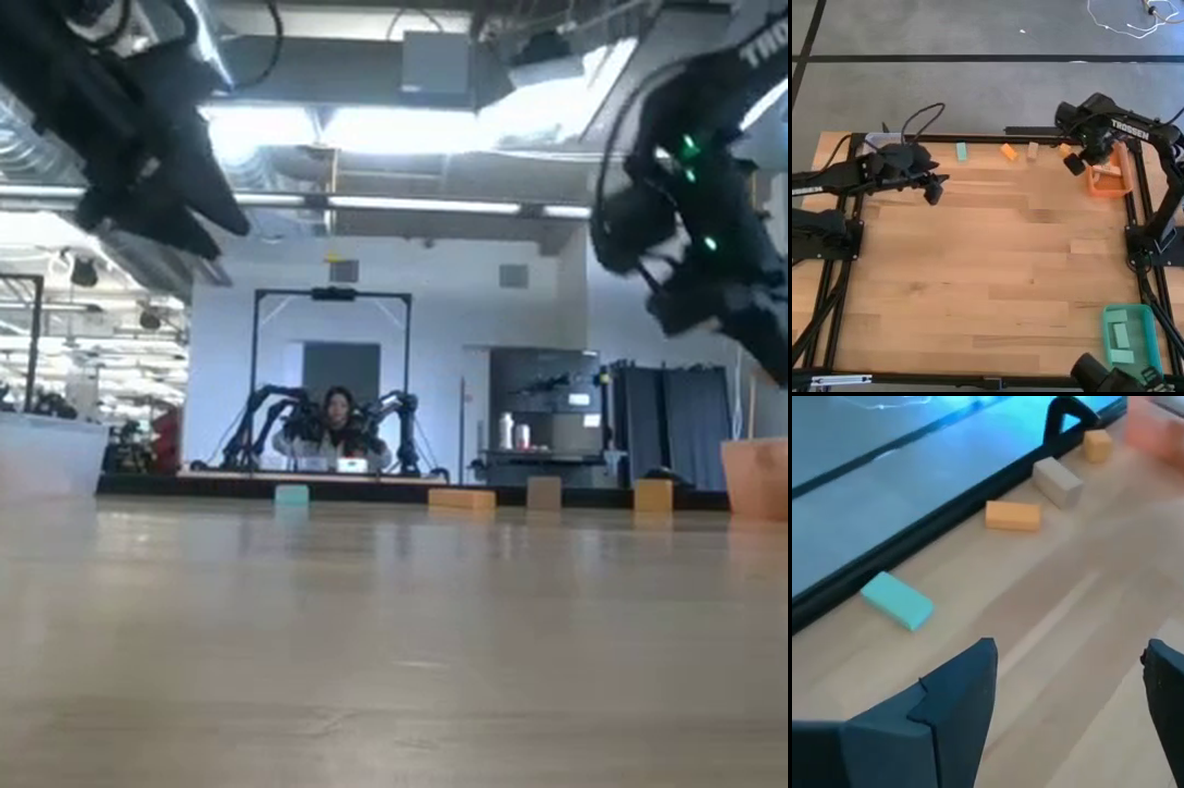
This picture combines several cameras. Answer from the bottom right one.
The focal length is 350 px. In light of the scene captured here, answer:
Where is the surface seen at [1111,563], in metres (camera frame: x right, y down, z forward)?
(0.139, -0.033, 0.383)

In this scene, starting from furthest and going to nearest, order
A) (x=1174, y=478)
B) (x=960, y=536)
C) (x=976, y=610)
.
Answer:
(x=1174, y=478) → (x=960, y=536) → (x=976, y=610)

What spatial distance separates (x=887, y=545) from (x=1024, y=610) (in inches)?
5.95

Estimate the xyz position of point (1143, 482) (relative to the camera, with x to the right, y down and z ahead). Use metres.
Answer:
(0.217, -0.154, 0.470)

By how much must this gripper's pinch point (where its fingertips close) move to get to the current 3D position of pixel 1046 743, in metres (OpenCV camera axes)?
(0.020, 0.099, 0.164)

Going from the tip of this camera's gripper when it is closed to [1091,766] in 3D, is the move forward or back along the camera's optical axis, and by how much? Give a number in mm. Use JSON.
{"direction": "forward", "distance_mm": 153}

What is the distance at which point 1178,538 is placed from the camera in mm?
407

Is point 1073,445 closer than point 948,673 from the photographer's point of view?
No

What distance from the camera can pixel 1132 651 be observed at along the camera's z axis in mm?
318

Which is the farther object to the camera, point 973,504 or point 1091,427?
point 1091,427

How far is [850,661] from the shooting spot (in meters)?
0.31

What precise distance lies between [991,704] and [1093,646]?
0.24m

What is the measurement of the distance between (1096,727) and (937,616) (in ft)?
0.56

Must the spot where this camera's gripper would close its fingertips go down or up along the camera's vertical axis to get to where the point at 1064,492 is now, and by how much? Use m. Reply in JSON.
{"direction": "up", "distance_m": 0.139}

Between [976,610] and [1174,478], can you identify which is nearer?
[976,610]

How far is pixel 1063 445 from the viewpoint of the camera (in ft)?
1.60

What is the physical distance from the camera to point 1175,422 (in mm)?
456

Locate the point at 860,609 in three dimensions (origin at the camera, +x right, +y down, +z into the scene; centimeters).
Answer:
(-11.6, 1.6, 34.2)

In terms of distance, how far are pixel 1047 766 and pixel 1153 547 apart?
27.6 centimetres

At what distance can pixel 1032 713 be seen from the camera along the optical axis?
0.28m

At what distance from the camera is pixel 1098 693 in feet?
0.96

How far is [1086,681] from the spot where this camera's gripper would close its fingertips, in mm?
212

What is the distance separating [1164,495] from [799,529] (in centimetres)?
45.4

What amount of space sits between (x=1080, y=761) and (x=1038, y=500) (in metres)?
0.30

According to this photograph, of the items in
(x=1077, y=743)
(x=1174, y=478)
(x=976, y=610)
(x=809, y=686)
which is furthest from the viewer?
(x=1174, y=478)

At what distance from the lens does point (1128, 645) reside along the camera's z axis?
321 millimetres

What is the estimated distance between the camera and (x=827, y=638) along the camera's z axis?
1.065 ft
